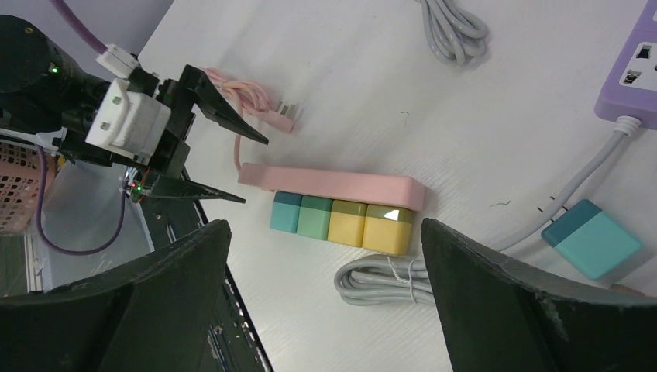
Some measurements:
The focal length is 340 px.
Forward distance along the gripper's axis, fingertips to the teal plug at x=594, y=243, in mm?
35 millimeters
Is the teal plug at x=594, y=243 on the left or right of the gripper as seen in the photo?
right
